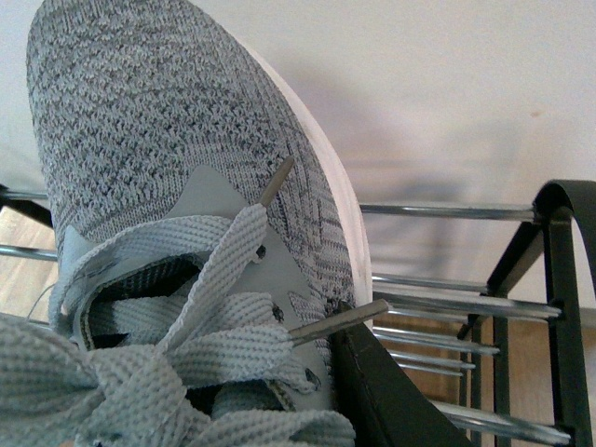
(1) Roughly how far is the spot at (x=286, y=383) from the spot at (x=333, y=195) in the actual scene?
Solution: approx. 2.3 inches
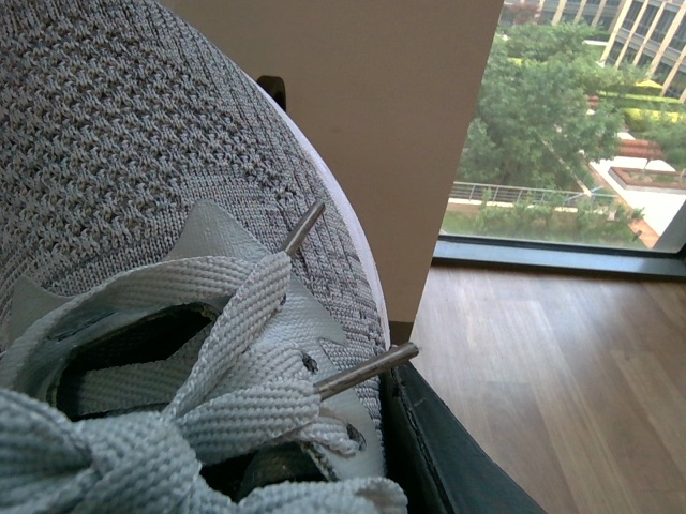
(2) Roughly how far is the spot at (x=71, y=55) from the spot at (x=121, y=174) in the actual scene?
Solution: approx. 1.5 inches
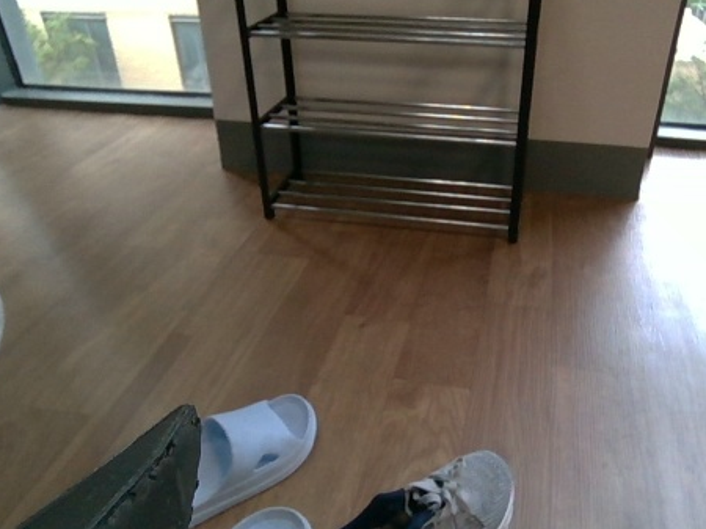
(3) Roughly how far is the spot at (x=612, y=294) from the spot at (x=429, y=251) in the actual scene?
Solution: approx. 12.9 inches
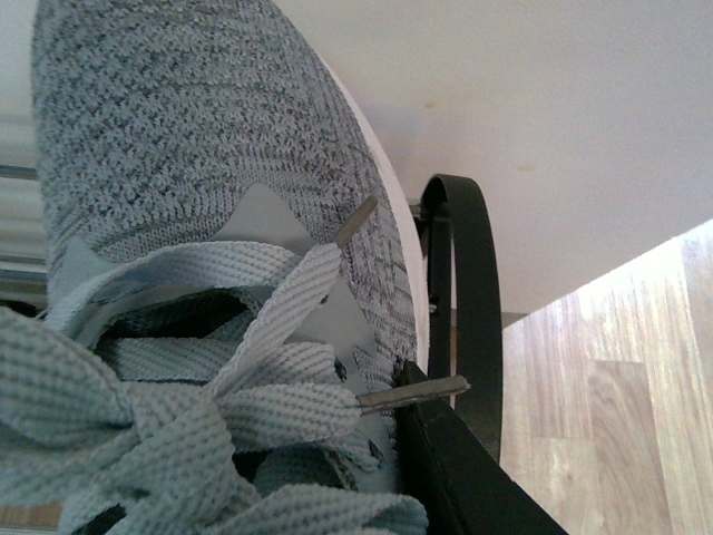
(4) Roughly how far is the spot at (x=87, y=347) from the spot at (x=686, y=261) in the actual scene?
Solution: approx. 40.9 inches
